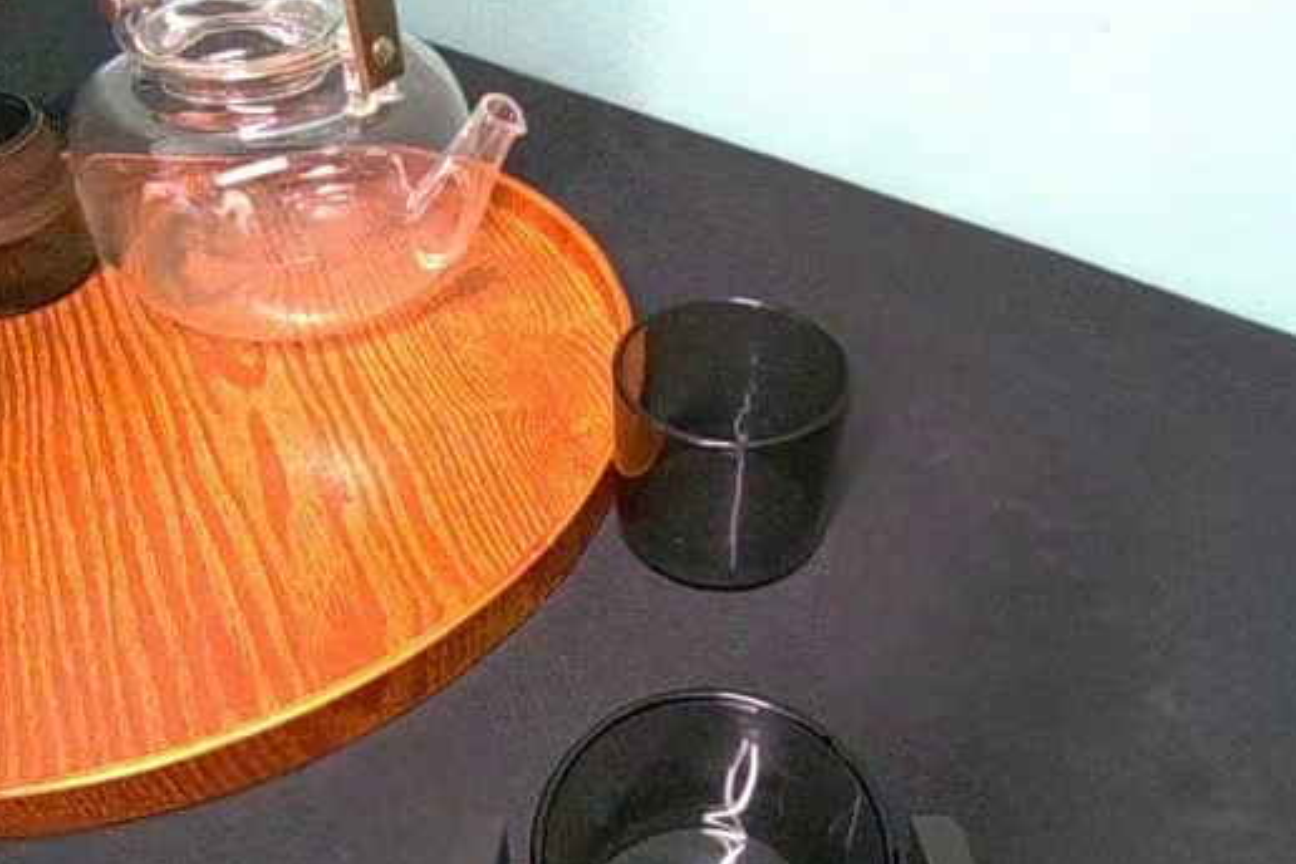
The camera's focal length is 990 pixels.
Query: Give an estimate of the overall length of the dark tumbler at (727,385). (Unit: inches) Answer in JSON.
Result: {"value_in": 3.4}
